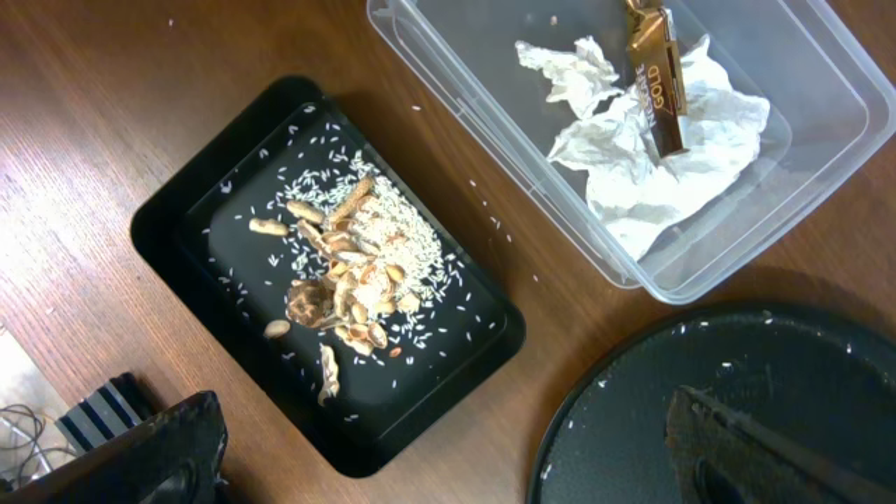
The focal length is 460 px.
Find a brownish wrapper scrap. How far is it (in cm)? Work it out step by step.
Pixel: (654, 55)
Opposite edges: (636, 80), (680, 71)
Size in the image = sqrt((680 - 636)**2 + (80 - 71)**2) = 45 px
Physical size ~ 3.3 cm
Depth = focal length * physical size / size in the image = 460 * 3.3 / 45 = 33.7 cm
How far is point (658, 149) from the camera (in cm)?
33.9
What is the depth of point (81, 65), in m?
0.377
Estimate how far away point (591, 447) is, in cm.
38.2
